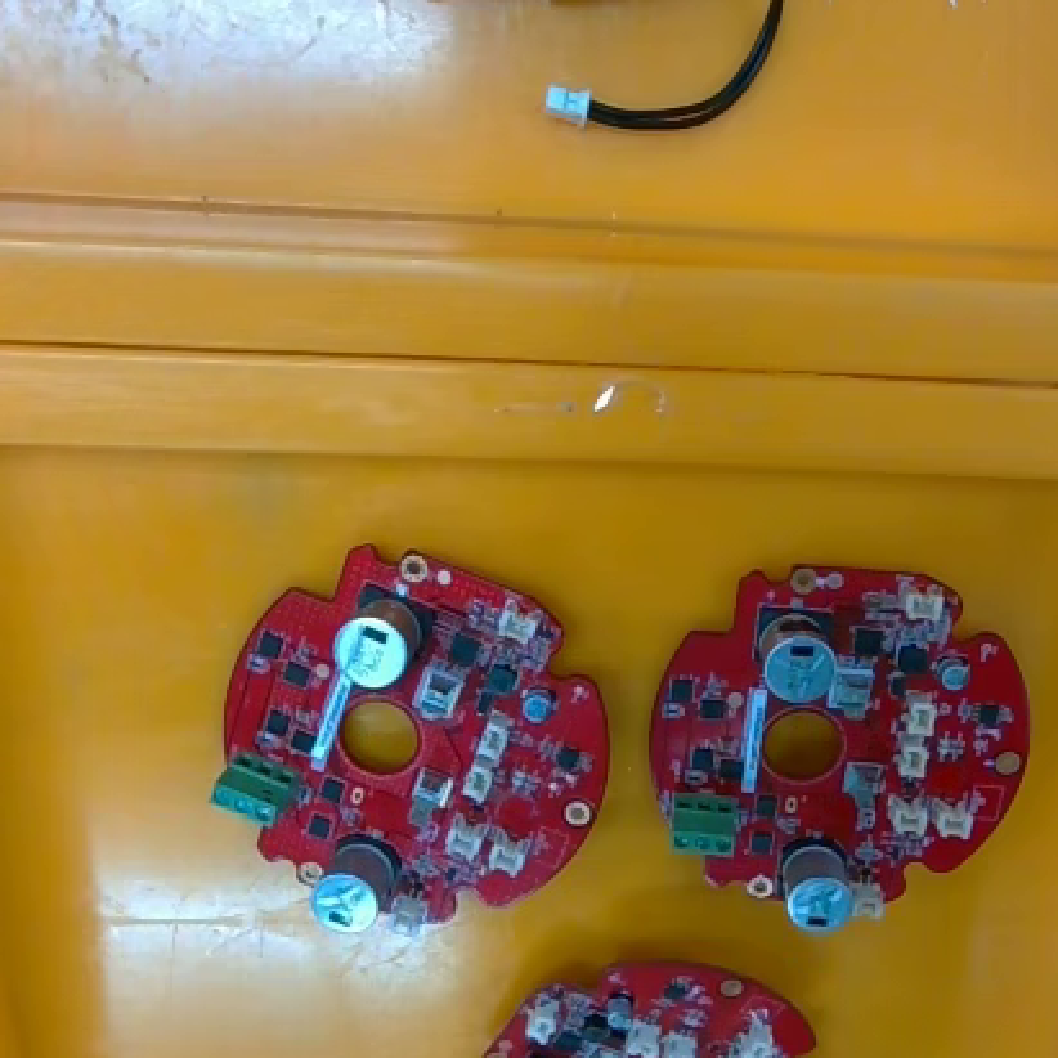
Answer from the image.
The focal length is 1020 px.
width of the green terminal block at (256, 788) (cm)	1.7
sensor-to-green terminal block at (256, 788) distance (cm)	23.8
